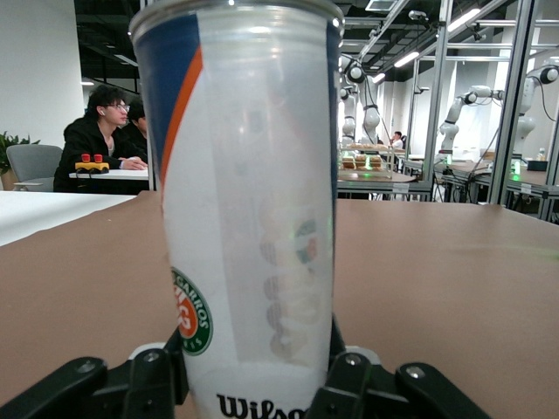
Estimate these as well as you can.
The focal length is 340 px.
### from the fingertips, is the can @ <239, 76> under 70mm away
no

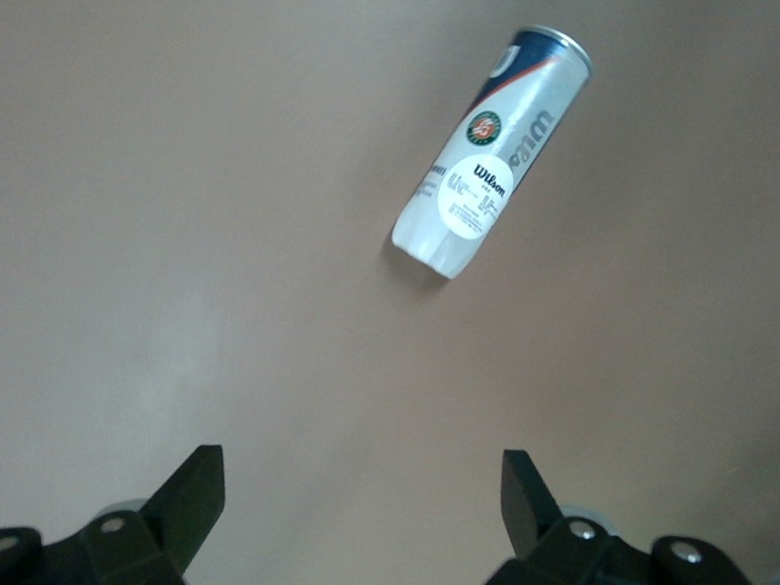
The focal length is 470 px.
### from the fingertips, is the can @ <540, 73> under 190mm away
no

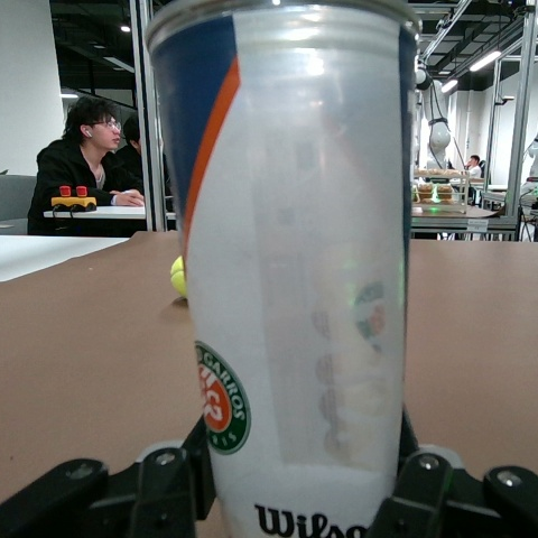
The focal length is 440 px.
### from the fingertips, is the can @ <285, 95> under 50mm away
no

